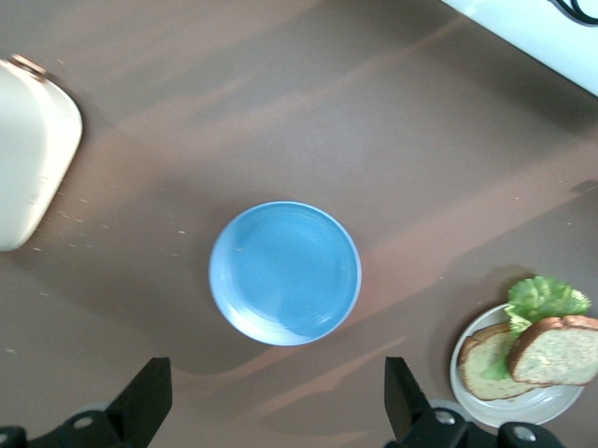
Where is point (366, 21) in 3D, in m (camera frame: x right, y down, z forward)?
(0.081, -0.259, 0.451)

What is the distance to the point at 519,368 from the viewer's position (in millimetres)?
461

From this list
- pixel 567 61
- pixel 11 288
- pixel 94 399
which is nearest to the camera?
pixel 567 61

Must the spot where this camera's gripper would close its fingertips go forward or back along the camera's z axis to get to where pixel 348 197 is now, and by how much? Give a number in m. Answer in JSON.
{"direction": "forward", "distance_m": 0.325}

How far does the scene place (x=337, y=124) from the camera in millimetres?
472

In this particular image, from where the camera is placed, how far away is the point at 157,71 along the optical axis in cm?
45.3

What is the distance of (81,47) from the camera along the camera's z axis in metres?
0.45

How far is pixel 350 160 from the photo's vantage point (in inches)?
18.91

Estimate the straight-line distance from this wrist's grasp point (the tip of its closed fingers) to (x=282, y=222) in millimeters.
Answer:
328

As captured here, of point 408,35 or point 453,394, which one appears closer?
point 408,35

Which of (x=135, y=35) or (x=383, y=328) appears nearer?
(x=135, y=35)

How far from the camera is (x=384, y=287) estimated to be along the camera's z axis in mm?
514

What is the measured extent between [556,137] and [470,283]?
22.7 centimetres

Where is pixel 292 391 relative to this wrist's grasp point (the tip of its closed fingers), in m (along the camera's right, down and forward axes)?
(-0.004, 0.183, 0.376)

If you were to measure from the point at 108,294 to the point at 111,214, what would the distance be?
11.4 centimetres

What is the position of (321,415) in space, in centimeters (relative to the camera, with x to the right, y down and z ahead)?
(3.0, 28.7, 54.9)

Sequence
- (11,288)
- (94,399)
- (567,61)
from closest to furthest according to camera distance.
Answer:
(567,61) < (11,288) < (94,399)

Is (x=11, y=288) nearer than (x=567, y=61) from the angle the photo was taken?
No

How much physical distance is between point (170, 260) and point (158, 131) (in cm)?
17.4

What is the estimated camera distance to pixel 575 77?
1.512 feet

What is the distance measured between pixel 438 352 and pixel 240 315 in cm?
29.7

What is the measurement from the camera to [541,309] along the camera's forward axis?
1.590 feet

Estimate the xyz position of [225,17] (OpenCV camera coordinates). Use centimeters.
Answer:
(-9.5, -26.2, 44.5)

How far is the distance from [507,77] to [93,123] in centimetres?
53.9

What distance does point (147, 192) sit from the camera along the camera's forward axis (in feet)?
1.57

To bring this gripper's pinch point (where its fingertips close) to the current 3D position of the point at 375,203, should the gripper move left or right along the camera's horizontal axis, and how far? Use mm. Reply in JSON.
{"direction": "right", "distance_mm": 109}

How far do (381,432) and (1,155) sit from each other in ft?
1.99
